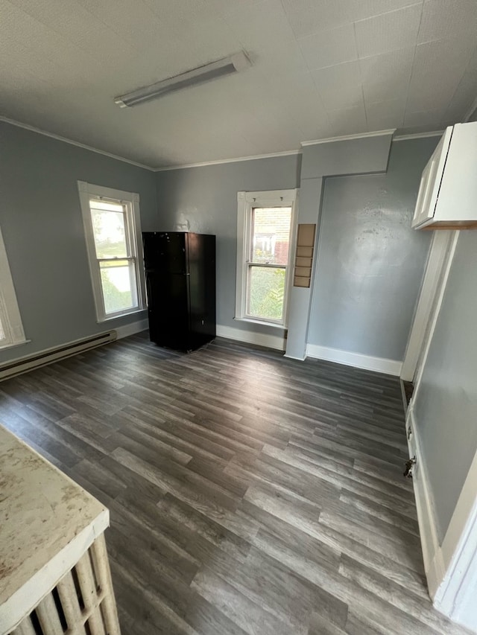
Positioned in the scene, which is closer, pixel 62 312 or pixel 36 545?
pixel 36 545

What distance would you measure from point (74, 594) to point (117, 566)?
2.57 ft

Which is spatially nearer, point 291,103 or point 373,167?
point 291,103

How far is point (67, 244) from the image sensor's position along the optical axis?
3010 millimetres

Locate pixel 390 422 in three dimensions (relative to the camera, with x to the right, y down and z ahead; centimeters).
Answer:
(136, 93, 220)

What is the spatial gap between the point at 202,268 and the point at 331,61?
2.37 metres

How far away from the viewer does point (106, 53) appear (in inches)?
59.6

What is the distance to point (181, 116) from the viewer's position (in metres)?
2.23

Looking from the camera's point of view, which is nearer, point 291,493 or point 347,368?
point 291,493

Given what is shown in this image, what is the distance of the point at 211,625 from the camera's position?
1.02m

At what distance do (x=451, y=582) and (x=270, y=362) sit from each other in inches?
90.1

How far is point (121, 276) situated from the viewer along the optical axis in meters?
3.80

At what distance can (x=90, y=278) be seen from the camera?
10.9 ft

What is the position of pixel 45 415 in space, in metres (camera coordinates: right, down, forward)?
(-1.68, 0.85, 2.15)

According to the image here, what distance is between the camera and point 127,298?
13.0 ft

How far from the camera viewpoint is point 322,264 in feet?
10.1

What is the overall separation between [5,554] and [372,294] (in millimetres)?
3230

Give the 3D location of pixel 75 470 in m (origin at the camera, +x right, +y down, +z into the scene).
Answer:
(-1.09, 1.03, 1.65)

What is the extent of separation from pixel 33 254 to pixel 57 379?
139 centimetres

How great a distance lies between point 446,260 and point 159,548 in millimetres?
2933

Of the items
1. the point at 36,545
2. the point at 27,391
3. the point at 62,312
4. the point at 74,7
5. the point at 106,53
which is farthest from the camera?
the point at 62,312

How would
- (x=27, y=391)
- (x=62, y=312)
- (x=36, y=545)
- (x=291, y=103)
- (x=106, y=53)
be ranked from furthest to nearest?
(x=62, y=312)
(x=27, y=391)
(x=291, y=103)
(x=106, y=53)
(x=36, y=545)

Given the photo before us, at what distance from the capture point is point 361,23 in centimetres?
125
